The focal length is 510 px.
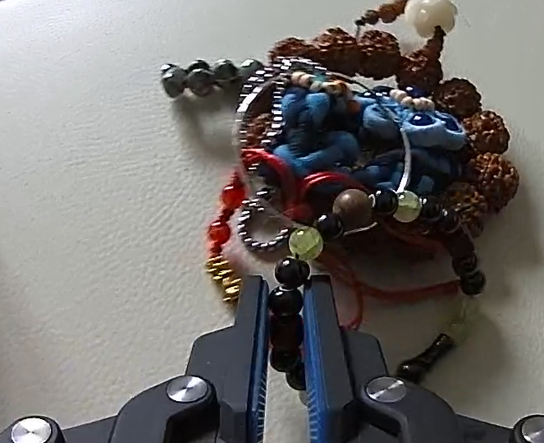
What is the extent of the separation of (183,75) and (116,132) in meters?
0.03

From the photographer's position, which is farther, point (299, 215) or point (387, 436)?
point (299, 215)

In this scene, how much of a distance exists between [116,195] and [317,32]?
0.353 ft

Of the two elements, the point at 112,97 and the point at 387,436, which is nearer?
the point at 387,436

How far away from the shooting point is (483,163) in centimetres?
15.2

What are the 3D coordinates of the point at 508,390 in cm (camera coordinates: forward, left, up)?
(13.3, -6.9, -5.2)

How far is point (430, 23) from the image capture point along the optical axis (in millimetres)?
161

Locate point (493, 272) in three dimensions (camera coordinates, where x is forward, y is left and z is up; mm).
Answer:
(151, -71, -18)

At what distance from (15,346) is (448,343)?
128 millimetres

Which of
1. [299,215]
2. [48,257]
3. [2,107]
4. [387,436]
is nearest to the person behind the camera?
[387,436]

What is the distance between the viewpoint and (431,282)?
0.15 meters

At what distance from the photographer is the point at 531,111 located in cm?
18.2

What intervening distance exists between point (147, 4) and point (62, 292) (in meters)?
0.14

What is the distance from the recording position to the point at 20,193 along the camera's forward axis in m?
0.16

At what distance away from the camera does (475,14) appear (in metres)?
0.21

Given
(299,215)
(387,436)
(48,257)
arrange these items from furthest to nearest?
(48,257), (299,215), (387,436)

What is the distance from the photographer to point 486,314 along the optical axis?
14.5 cm

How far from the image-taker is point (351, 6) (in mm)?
209

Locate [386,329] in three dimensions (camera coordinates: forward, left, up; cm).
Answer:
(14.3, -3.3, -3.2)

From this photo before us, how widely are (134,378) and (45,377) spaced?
27 mm

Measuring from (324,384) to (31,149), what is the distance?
140 millimetres

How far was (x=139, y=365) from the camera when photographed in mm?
136

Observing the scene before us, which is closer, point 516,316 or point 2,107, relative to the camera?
point 516,316
